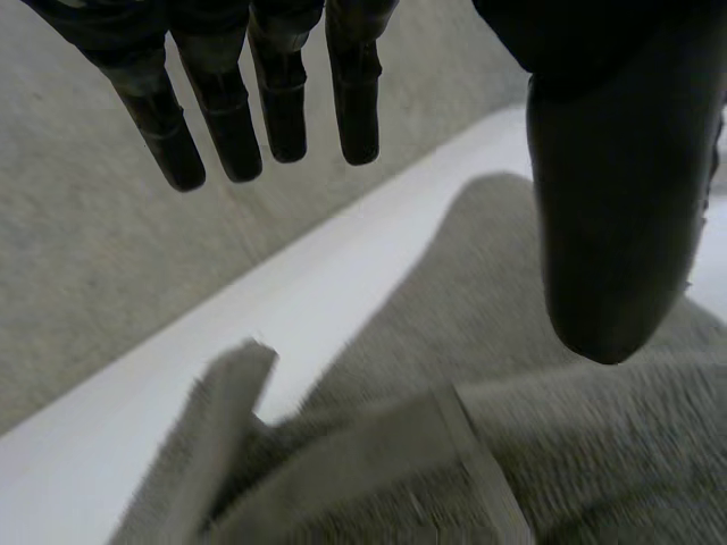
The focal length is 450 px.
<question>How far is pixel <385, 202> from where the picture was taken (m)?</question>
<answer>Approximately 0.715 metres</answer>
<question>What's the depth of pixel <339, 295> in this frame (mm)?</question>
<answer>Approximately 474 millimetres</answer>
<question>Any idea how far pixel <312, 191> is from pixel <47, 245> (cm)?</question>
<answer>Approximately 38.2 centimetres</answer>
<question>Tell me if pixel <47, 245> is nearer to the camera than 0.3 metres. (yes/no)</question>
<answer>No</answer>
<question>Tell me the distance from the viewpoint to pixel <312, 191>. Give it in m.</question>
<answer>Approximately 0.751 metres</answer>
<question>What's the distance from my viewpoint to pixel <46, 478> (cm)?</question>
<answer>Approximately 39.6 centimetres</answer>
